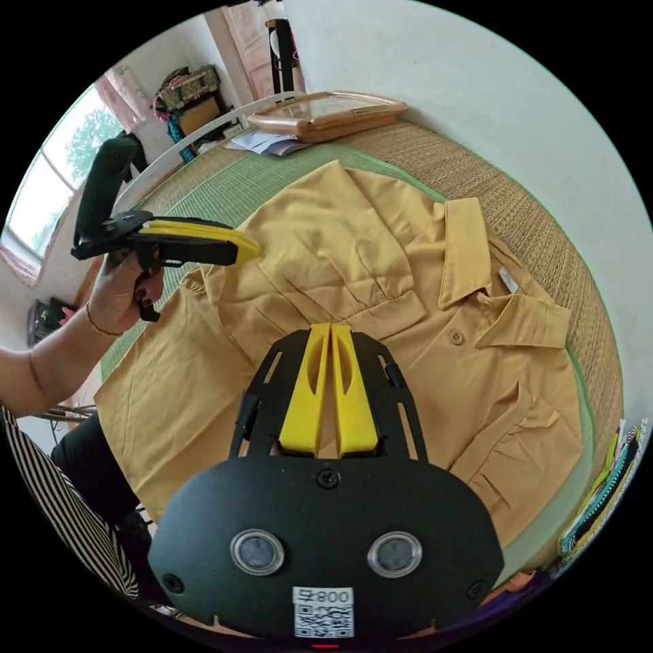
Which object, pixel <175, 365> or pixel <474, 395>, has more distance to the camera?
[a] pixel <474, 395>
[b] pixel <175, 365>
Answer: [b] pixel <175, 365>
the depth at pixel <400, 241>?
[a] 63.6 centimeters
[b] 45.2 centimeters
[c] 22.8 centimeters
[d] 32.1 centimeters
Answer: [c] 22.8 centimeters
How far off is pixel <483, 264> from pixel <308, 232>?
[a] 23.3 centimeters
[b] 15.3 centimeters
[c] 10.0 centimeters
Answer: [a] 23.3 centimeters
From where the camera stands, is pixel <272, 259> or pixel <479, 298> closer?
[a] pixel <272, 259>
[b] pixel <479, 298>
Answer: [b] pixel <479, 298>
